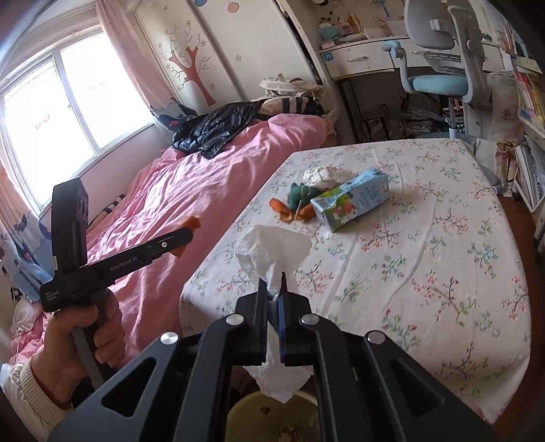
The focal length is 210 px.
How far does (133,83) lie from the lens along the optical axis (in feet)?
3.291

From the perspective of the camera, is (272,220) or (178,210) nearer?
(272,220)

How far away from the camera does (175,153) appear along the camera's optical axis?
4.098 ft

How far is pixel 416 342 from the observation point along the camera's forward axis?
0.138 metres

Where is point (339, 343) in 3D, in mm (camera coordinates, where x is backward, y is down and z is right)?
(-63, 40, 23)

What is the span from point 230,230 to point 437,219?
368mm

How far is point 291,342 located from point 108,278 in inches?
5.70

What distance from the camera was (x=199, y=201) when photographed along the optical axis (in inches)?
18.92

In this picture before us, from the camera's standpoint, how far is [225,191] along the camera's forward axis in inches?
19.65

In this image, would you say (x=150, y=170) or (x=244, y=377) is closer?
(x=244, y=377)

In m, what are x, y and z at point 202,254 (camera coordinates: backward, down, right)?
(-0.393, 0.051, -0.136)

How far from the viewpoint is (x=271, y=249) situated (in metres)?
0.126

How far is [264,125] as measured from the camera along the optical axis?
2.622 feet

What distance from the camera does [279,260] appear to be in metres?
0.121

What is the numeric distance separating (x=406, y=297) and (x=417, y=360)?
71 millimetres

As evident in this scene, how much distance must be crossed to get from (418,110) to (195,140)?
1604 millimetres

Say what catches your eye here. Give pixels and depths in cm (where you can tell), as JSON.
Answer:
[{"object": "yellow bin", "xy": [245, 411]}, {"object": "crumpled white tissue", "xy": [272, 248], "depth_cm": 12.6}]

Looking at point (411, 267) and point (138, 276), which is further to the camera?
point (138, 276)
